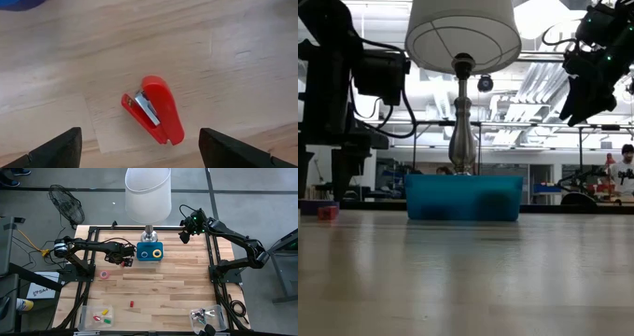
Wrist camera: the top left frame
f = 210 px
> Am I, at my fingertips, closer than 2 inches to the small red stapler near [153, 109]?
Yes
